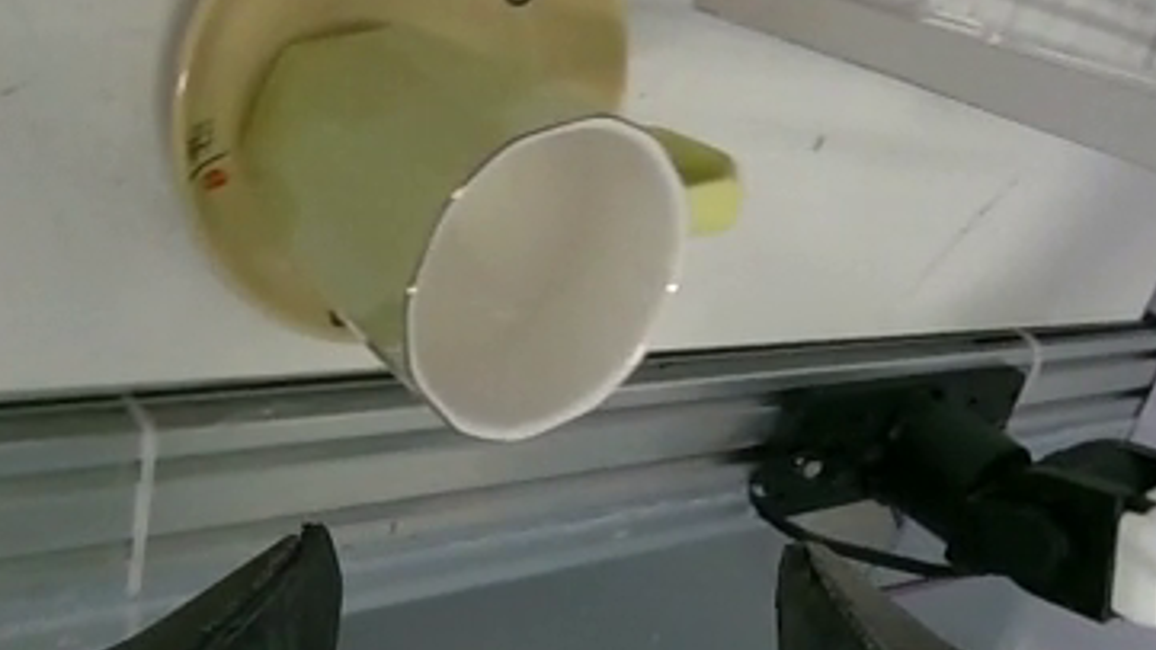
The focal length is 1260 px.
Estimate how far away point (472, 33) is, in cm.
38.6
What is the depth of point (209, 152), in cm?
34.5
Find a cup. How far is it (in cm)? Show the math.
Pixel: (485, 225)
Opposite edges: (260, 84), (647, 328)
Size in pixels = √((647 - 260)² + (328 - 84)²) = 457 px
Physical size ≈ 12.7 cm
Distance = focal length × physical size / size in pixels = 1260 × 12.7 / 457 = 35.0 cm
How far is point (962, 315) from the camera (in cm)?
66.1
